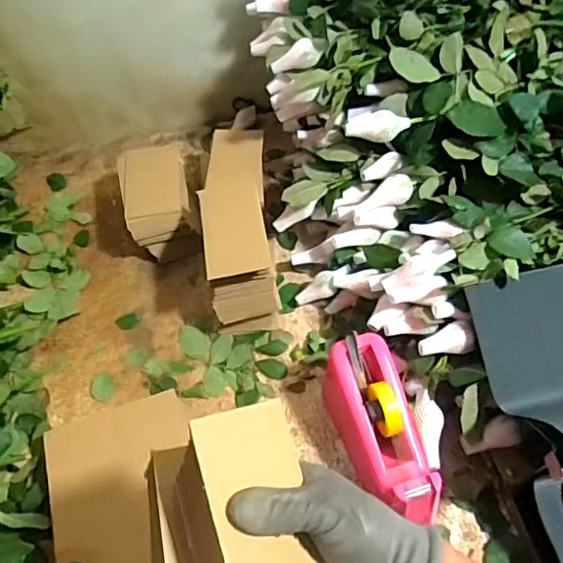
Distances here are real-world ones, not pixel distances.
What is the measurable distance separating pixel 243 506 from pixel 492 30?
709 millimetres

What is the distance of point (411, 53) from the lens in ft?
2.410

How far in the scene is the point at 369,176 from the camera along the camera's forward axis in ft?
2.420

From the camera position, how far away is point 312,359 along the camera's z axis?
0.723m

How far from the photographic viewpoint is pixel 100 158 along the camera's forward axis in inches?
38.30

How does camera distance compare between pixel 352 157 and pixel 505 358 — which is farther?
pixel 352 157

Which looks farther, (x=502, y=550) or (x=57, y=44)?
(x=57, y=44)

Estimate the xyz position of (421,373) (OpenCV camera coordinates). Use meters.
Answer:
(0.161, 0.107, 0.635)

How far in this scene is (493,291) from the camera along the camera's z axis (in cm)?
61.2

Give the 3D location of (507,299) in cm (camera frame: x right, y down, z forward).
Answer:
(25.3, 2.0, 61.2)

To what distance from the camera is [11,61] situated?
0.841m

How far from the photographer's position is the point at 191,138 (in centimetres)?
97.8

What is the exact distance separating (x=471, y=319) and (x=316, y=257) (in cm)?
24.0

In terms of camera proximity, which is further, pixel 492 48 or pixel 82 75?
pixel 82 75

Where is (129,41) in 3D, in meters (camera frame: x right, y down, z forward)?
(-0.243, -0.382, 0.873)

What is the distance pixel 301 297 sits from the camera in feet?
2.488

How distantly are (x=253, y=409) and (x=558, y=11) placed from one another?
0.764m

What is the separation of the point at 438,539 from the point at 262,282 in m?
0.396

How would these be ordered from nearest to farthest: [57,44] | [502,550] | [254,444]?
1. [254,444]
2. [502,550]
3. [57,44]

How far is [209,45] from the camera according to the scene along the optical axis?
887 millimetres

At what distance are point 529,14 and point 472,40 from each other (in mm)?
115

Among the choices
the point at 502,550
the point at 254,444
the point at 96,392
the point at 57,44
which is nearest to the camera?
the point at 254,444

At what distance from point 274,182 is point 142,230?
0.248m
